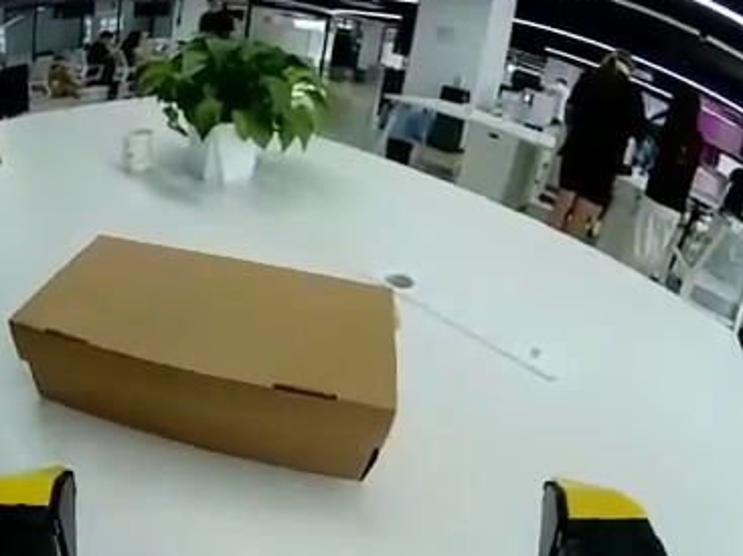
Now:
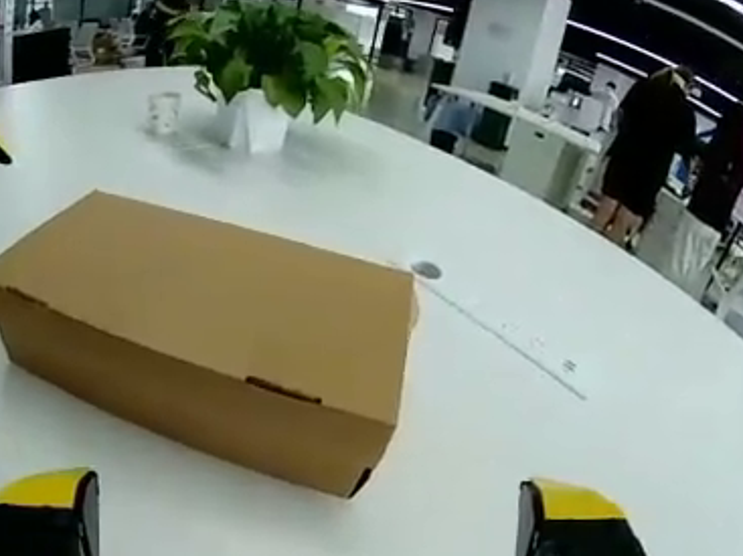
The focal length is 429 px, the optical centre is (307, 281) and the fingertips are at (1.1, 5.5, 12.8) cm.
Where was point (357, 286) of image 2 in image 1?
[343, 301]
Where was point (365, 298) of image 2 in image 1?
[351, 311]
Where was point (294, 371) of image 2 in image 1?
[306, 374]
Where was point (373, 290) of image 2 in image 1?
[357, 303]
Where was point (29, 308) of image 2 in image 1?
[68, 346]
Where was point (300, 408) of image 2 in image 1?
[316, 406]
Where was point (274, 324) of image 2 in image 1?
[284, 340]
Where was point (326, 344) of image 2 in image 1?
[330, 352]
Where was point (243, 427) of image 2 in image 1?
[266, 428]
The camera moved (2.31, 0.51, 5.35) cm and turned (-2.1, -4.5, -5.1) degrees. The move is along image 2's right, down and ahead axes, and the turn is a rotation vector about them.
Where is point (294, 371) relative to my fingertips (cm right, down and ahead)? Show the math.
Same point in image 1: (306, 374)
Lens distortion: small
Without the rotation = (306, 374) rotated by (2.1, 4.5, 5.1) degrees = (332, 359)
Parallax in x = 332 − 294 = 38 px
Pixels from centre = 332 − 307 = 25 px
Depth = (focal length × move right − pixels from centre × move ahead) ÷ parallax = (429 × 2.31 − 25 × 5.35) ÷ 38 = (990.99 − 133.75) ÷ 38 = 857.24 ÷ 38 = 22.6 cm
Right of the camera = (x − centre x) × depth ÷ focal length = (294 − 307) × 22.6 ÷ 429 = -0.7 cm
Down from the camera = (y − centre y) × depth ÷ focal length = (371 − 281) × 22.6 ÷ 429 = 4.7 cm
Offset = (right, down, depth) − fingertips = (-0.7, 4.7, 22.6) − (1.1, 5.5, 12.8) = (-1.8, -0.8, 9.8) cm
Would closing now pinch that exact spot? no
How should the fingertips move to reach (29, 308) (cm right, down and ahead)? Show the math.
Same point in image 1: (68, 346)
Lens distortion: too large to triangulate
Depth ≈ 23.8 cm
Right of the camera ≈ -18.2 cm
Down from the camera ≈ 1.8 cm
Offset = (right, down, depth) − fingertips = (-18.2, 1.8, 23.8) − (1.1, 5.5, 12.8) = (-19.3, -3.7, 11.0) cm
Would closing now pinch that exact spot? no
